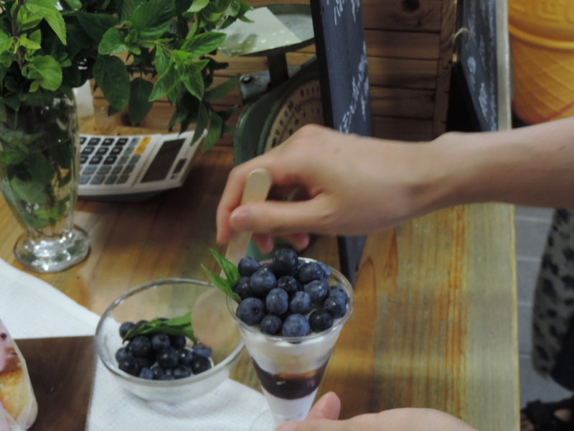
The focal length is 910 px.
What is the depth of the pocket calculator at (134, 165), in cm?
92.9
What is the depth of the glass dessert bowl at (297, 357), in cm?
60.1
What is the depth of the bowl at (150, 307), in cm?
70.7
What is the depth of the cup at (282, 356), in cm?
60.1
